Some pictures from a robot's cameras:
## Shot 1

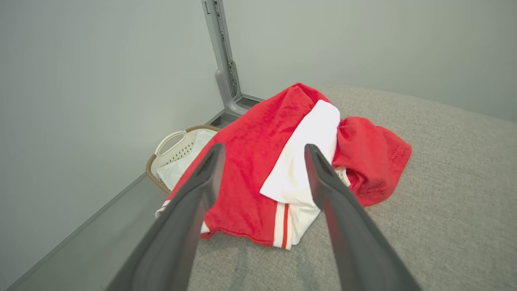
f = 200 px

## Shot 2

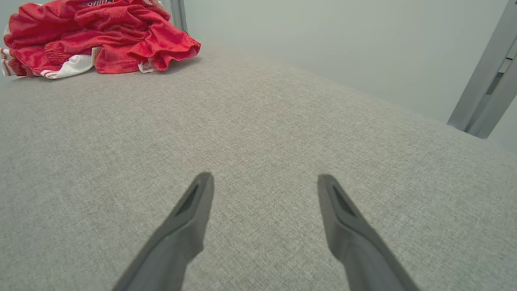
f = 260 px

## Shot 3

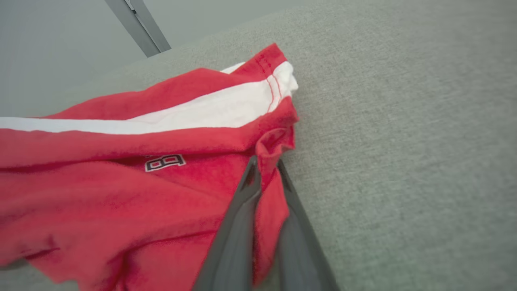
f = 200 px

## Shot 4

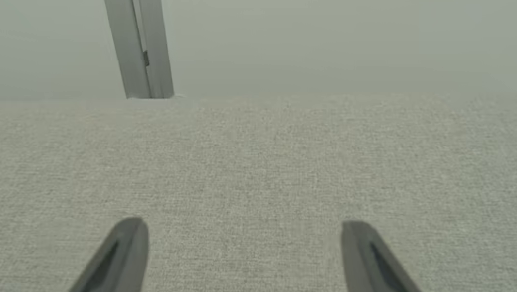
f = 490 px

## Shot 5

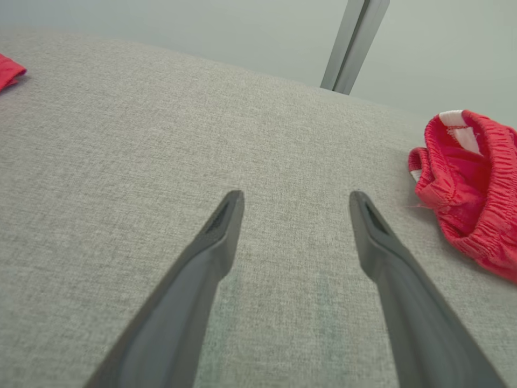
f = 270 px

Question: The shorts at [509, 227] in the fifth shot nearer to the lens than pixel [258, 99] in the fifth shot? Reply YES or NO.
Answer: YES

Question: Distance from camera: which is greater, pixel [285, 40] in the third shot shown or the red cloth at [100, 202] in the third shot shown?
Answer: Pixel [285, 40] in the third shot shown is further away.

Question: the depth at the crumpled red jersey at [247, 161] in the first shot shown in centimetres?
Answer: Around 21.9cm.

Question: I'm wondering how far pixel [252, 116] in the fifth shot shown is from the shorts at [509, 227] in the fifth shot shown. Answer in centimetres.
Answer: Best guess: 20.6cm.

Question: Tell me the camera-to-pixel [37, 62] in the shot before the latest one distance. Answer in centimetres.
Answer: Looks like 73.8cm.

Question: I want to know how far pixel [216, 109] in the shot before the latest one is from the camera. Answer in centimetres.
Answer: That's 41.7cm.

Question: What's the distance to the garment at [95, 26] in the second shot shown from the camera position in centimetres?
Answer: It's 36.9cm away.

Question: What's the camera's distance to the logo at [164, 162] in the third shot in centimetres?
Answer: The camera is 12.4cm from the logo at [164, 162] in the third shot.

